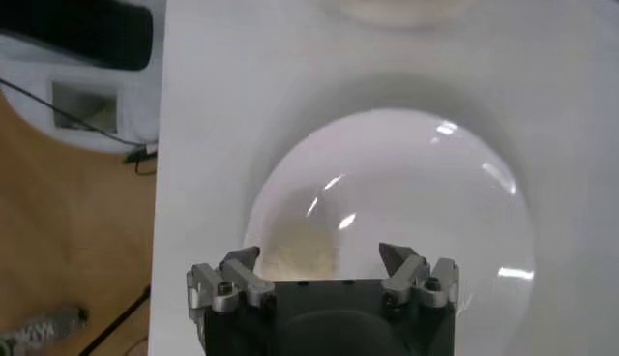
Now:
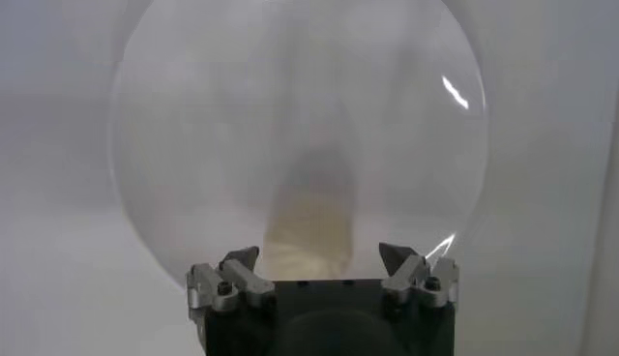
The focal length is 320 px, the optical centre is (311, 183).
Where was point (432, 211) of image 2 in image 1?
[484, 314]
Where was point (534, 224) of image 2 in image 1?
[583, 331]
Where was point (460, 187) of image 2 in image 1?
[509, 296]
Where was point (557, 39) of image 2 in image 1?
[598, 171]
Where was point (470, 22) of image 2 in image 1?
[518, 160]
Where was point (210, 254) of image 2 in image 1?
hidden
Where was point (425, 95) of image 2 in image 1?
[478, 219]
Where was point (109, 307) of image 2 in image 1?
out of view
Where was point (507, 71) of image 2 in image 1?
[551, 197]
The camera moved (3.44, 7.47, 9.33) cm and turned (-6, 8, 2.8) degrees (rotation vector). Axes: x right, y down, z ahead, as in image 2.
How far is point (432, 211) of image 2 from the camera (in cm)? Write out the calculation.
In image 1: (484, 314)
Lens distortion: small
Corrected for the turn = (484, 314) rotated by (6, -8, -2.8) degrees = (430, 263)
Disparity in y = 263 − 211 = 52 px
Pixels from centre = 263 − 183 = 80 px
Depth = (focal length × move down − pixels from centre × move ahead) / disparity = (320 × 7.47 − 80 × 9.33) / 52 = (2390.4 − 746.4) / 52 = 1644 / 52 = 31.6 cm
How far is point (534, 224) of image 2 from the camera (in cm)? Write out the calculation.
In image 1: (583, 331)
Lens distortion: small
Corrected for the turn = (583, 331) rotated by (6, -8, -2.8) degrees = (511, 270)
Disparity in y = 270 − 224 = 46 px
Pixels from centre = 270 − 183 = 87 px
Depth = (focal length × move down − pixels from centre × move ahead) / disparity = (320 × 7.47 − 87 × 9.33) / 46 = (2390.4 − 811.71) / 46 = 1578.69 / 46 = 34.3 cm
